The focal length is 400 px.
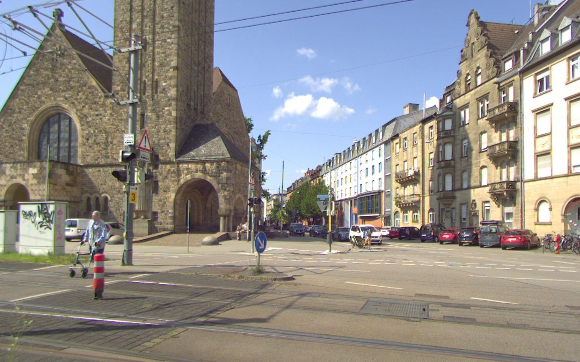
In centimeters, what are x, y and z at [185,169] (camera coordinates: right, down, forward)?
(-927, -92, 3519)

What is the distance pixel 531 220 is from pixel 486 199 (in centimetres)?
673

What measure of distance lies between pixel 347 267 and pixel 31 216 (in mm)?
12629

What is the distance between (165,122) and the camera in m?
36.2

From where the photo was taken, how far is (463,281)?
10.2 metres

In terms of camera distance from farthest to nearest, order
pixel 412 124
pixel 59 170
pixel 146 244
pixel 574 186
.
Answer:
1. pixel 412 124
2. pixel 59 170
3. pixel 574 186
4. pixel 146 244

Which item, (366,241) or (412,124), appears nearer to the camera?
(366,241)

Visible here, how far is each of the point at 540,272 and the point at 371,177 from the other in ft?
210

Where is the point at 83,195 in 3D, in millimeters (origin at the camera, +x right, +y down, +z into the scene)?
(-20016, 1343, 38316)

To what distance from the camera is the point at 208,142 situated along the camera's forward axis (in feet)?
118

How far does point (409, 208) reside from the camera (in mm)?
58340

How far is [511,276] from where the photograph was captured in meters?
11.4

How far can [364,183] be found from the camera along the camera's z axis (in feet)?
263

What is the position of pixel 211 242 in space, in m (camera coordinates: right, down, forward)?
(-5.50, 4.15, 27.51)

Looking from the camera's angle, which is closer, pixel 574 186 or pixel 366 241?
pixel 366 241

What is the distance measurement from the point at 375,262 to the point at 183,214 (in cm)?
2575

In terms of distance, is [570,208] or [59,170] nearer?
[570,208]

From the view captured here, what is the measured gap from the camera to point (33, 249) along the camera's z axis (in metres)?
15.5

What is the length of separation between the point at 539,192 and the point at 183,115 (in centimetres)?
3238

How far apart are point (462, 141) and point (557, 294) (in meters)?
42.0

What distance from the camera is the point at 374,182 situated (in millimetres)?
74494

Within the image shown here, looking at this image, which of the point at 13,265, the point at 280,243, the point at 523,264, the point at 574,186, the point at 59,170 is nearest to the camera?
the point at 13,265

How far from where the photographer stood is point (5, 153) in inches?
1623
